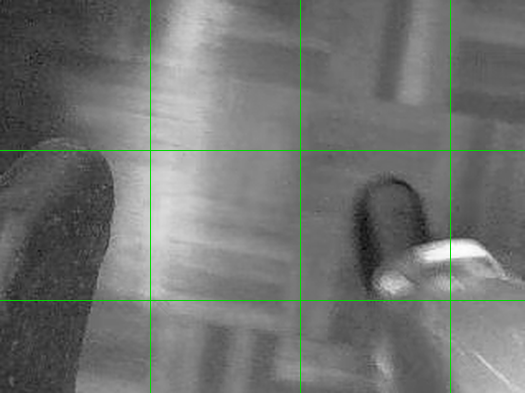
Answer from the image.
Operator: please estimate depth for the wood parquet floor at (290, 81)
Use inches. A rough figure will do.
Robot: The wood parquet floor at (290, 81) sits about 26 inches away.
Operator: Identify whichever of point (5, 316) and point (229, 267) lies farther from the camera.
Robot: Point (229, 267).
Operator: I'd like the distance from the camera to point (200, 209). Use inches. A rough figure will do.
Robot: Roughly 27 inches from the viewpoint.
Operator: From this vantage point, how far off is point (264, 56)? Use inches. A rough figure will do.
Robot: 26 inches or so.
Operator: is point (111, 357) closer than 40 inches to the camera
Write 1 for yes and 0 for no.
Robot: 1
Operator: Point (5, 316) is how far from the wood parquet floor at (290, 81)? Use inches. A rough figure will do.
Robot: I'd say 25 inches.
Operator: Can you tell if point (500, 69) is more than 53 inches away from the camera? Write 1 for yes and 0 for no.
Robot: 0
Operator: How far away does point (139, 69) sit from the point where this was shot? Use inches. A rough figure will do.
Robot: Depth: 27 inches.
